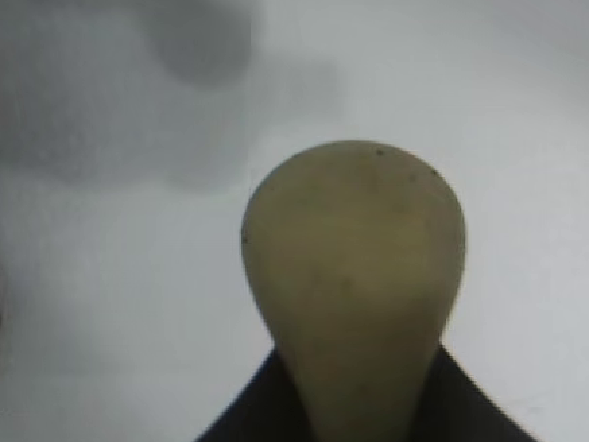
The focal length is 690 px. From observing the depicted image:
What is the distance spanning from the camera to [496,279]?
32.7cm

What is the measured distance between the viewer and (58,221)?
354 millimetres

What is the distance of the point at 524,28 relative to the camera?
0.30 metres

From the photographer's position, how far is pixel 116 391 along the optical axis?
1.177 feet

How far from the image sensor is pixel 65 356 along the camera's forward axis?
0.36 m

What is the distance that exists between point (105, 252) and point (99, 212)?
0.067 ft

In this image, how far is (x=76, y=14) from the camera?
337 mm

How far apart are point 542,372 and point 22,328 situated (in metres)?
0.26

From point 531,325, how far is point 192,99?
196 mm

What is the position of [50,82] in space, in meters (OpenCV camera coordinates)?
(-0.119, -0.068, 0.347)

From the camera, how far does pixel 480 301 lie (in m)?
0.33

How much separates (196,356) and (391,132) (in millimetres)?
147

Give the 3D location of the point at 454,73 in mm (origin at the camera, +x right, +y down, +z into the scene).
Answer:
(73, -67, 307)

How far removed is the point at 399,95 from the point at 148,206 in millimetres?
135

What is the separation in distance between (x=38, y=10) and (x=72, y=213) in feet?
0.33

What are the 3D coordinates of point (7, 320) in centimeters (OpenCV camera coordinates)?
(-14.2, 4.9, 36.3)

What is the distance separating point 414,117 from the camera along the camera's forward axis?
0.32 meters

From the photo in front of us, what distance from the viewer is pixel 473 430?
79 millimetres
